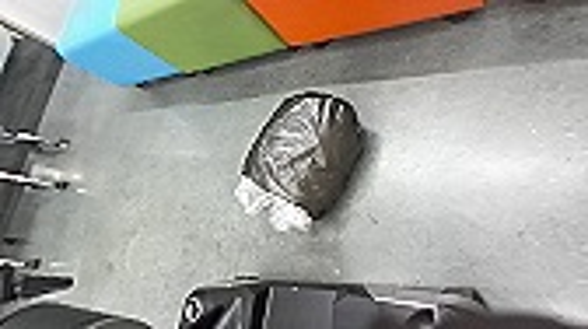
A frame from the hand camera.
How wide must the gripper open to fit around the trash bag seen at (306, 152) (inches)?
10.8
Give me the range from the camera to the trash bag seen at (306, 152). Report lengths in inches.
32.8
